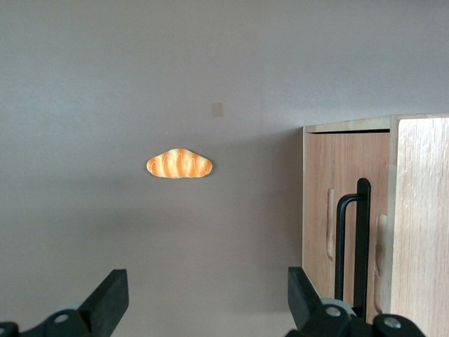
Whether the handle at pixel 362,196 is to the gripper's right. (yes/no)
yes
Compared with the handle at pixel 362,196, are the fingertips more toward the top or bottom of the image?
The fingertips are nearer the bottom of the image than the handle at pixel 362,196.
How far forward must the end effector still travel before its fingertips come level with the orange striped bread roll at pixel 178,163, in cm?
About 40.3 cm.
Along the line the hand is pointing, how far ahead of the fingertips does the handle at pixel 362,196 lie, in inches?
6.9 in ahead.
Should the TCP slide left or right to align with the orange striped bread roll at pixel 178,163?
I'd say left.
